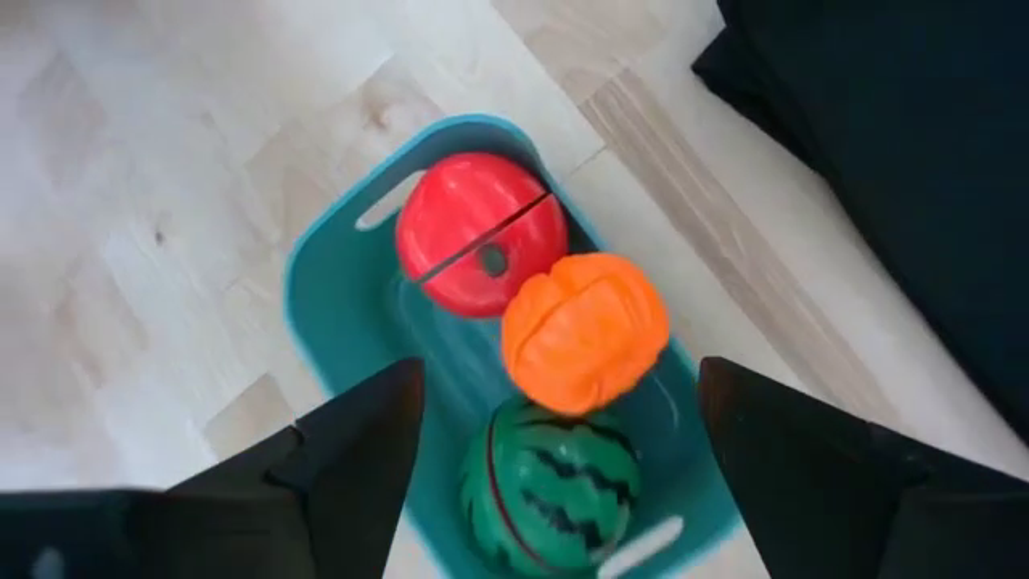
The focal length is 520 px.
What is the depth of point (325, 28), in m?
0.248
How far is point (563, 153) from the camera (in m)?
0.220
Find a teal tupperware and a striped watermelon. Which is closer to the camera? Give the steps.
Teal tupperware: at (330, 298), depth ~ 19.0 cm
Striped watermelon: at (552, 481), depth ~ 15.9 cm
Compare the depths: 15.9 < 19.0
Closer: striped watermelon
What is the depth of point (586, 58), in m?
0.219
